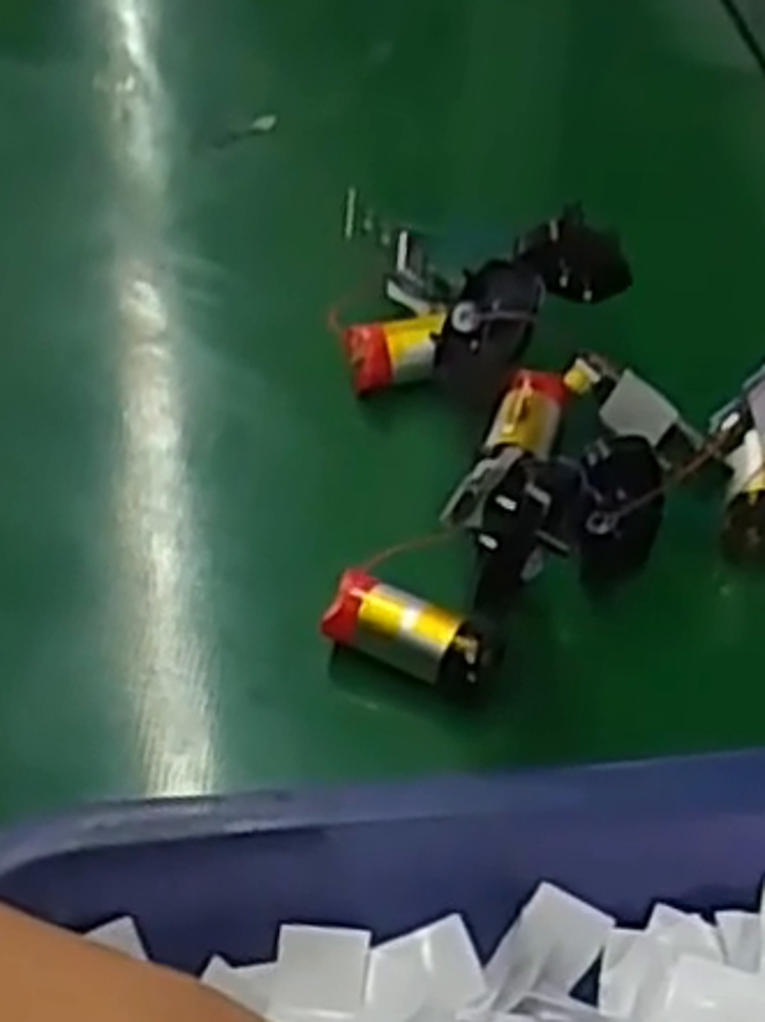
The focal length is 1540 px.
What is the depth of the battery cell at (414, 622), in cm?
31.6
